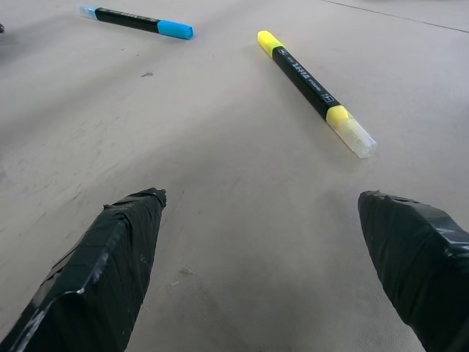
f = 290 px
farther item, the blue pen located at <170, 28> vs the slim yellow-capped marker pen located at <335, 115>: blue pen
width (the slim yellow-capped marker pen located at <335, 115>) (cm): 1
